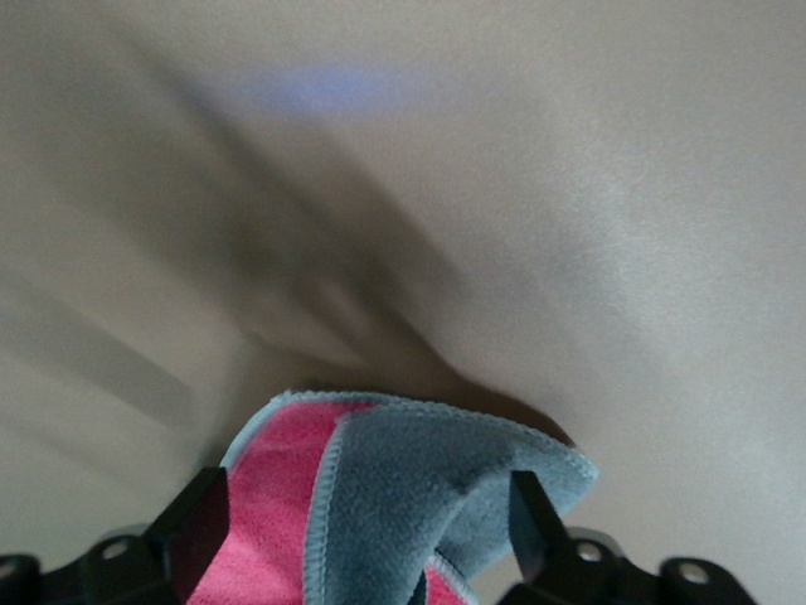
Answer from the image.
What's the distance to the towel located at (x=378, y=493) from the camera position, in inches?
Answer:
5 inches
